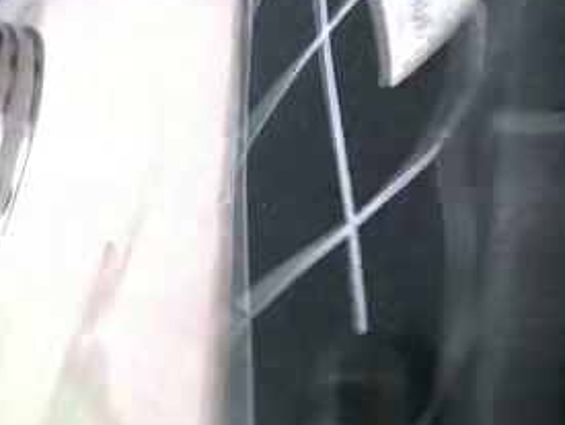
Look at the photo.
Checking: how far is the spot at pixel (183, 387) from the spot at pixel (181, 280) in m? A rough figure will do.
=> 0.03 metres
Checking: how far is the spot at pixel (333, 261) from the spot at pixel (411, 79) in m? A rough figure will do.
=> 0.03 metres
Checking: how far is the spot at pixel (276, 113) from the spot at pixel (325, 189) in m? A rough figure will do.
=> 0.04 metres
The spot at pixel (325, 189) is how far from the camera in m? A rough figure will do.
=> 0.14 metres
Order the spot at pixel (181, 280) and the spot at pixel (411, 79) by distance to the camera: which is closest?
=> The spot at pixel (411, 79)
